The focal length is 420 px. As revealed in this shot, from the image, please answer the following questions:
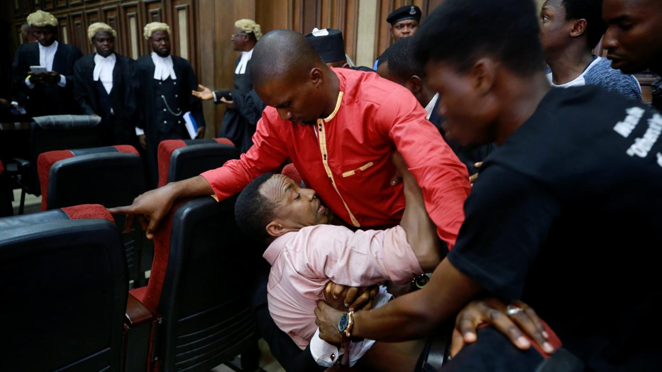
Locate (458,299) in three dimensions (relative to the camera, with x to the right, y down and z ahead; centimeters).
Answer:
(22, 19, 70)

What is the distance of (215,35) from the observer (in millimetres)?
4527

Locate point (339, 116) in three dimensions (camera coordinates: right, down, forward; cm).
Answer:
(3, -22, 130)

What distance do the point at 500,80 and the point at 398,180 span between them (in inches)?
25.2

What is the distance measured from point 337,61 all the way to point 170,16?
3.44 metres

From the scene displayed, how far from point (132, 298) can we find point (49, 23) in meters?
4.87

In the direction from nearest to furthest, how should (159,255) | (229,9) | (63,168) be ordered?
(159,255) → (63,168) → (229,9)

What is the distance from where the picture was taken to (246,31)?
383cm

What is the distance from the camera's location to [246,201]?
4.50 feet

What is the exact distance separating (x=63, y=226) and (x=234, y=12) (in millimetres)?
3892

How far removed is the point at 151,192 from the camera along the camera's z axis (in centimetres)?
141

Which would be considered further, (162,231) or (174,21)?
(174,21)

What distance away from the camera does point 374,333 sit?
909 millimetres

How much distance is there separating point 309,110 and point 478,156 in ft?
2.67

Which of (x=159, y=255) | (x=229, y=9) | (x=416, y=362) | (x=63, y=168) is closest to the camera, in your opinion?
(x=416, y=362)

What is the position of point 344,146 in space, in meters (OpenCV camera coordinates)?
(0.04, -0.13, 1.32)

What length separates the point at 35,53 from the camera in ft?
16.4

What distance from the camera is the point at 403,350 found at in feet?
3.64

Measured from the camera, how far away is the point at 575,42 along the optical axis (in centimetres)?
178

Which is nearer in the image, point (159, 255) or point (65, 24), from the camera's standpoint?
point (159, 255)

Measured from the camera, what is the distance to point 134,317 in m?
1.27

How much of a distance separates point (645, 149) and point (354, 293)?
0.73 meters

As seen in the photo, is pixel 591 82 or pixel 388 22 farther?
pixel 388 22
